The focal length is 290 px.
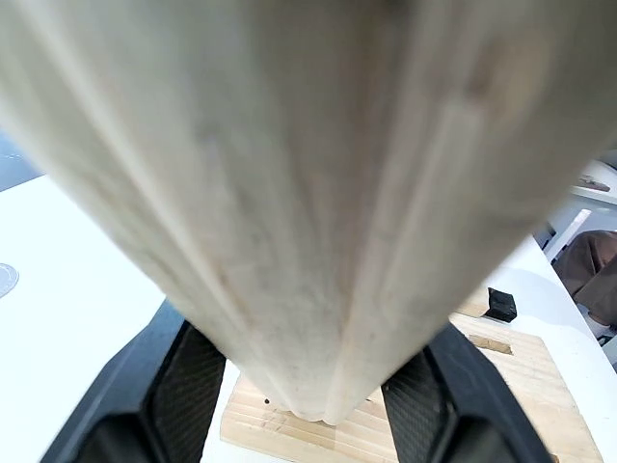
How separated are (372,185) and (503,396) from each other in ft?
0.153

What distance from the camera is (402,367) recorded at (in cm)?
7.0

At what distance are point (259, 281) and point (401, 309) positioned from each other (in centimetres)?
3.0

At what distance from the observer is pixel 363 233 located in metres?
0.055

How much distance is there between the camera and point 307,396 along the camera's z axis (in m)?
0.086

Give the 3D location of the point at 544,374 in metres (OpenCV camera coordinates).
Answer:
(0.203, 0.105, 0.252)

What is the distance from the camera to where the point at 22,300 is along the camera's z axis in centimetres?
27.4

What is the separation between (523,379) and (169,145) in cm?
30.6

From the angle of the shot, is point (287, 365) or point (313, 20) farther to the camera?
point (287, 365)

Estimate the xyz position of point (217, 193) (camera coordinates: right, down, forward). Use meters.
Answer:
(-0.017, -0.011, 0.055)

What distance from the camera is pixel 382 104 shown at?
0.050m

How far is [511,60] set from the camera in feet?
0.173

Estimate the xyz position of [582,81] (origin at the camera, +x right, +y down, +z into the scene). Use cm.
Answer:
(5.1, -3.2, 5.4)

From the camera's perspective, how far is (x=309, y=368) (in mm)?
71

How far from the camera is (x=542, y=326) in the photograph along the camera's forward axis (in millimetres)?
325

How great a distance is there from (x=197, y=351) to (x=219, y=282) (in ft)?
0.057

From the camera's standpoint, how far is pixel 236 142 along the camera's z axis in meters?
0.052

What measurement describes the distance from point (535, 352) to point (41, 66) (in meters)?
0.364
